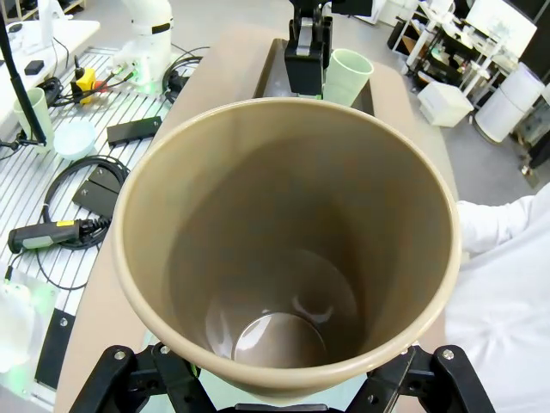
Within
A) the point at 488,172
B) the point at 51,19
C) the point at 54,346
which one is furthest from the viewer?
the point at 488,172

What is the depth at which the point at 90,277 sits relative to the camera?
397mm

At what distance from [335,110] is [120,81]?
0.871 meters

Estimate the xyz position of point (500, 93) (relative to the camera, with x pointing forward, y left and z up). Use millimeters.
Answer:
(2236, -2062, 1124)

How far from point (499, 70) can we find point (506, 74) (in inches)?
3.43

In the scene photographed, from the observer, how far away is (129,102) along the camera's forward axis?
2.544ft

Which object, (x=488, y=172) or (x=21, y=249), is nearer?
(x=21, y=249)

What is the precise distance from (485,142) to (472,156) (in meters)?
0.452

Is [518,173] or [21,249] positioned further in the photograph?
[518,173]

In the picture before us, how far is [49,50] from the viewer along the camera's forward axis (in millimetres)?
742

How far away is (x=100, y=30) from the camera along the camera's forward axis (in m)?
2.136

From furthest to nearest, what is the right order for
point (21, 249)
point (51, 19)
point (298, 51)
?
point (51, 19)
point (21, 249)
point (298, 51)

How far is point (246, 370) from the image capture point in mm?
56

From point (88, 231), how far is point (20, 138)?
338 mm

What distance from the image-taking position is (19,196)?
1.837ft

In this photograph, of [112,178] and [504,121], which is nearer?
[112,178]

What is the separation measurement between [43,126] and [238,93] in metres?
0.475

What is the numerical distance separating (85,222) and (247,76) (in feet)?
1.637

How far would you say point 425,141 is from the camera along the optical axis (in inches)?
87.39

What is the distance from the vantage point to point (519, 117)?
86.62 inches

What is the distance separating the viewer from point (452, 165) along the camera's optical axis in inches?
84.65

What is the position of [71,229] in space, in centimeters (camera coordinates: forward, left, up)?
(51.8, 40.7, -3.0)

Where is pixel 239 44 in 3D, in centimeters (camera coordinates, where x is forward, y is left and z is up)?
(78.7, 11.3, 47.8)
